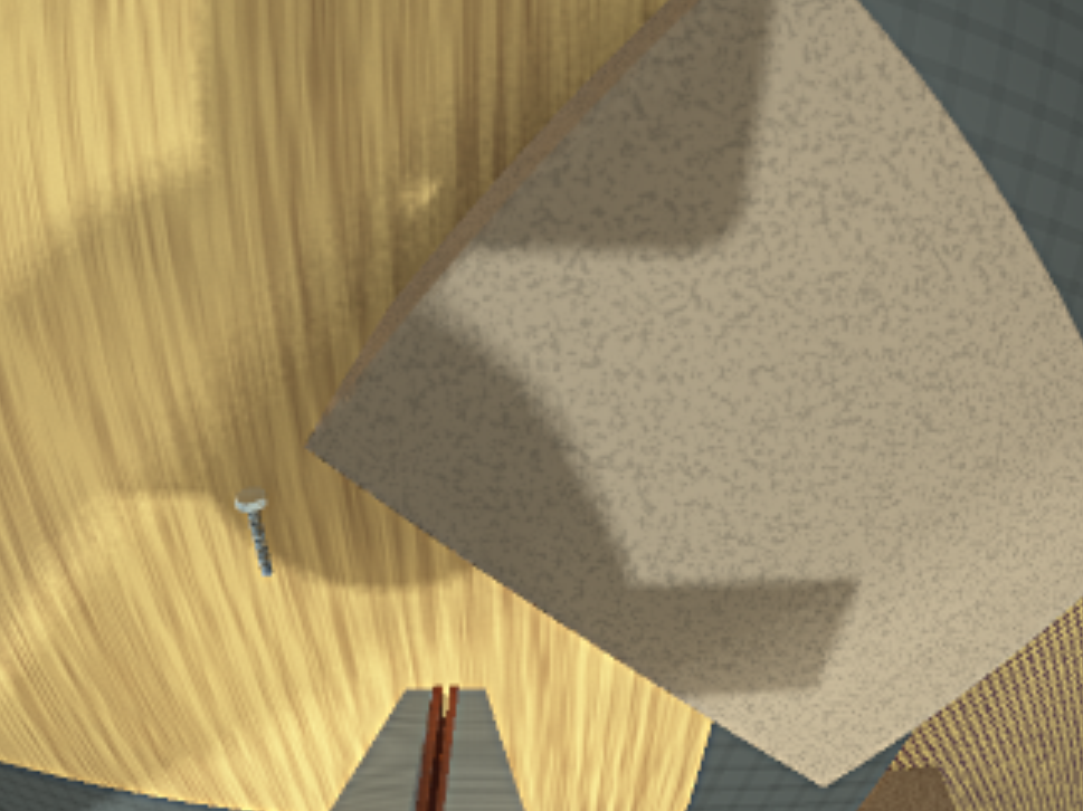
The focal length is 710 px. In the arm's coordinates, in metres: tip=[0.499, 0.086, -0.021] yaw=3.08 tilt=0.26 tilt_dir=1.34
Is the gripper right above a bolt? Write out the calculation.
Bolt: pixel (253, 501)
Going straight down, the gripper lands at: (470, 534)
Offset right in the picture ≈ -0.047 m
Offset up in the picture ≈ 0.012 m
Picture right, in the arm's axes = (cos(yaw), sin(yaw)) = (cos(3.08), sin(3.08)) = (-0.998, 0.062)
Picture up, in the arm's axes = (-sin(yaw), cos(yaw)) = (-0.062, -0.998)
Move = offset right × picture right + offset up × picture up = -0.047 × (-0.998, 0.062) + 0.012 × (-0.062, -0.998) = (0.046, -0.015) m
Target = tip + move = (0.499, 0.086) + (0.046, -0.015) = (0.545, 0.071) m
Length of the move = √(0.046² + (-0.015)²) = 0.048 m
Lined up (within 0.02 m)? 0.048 ≥ 0.02, so no
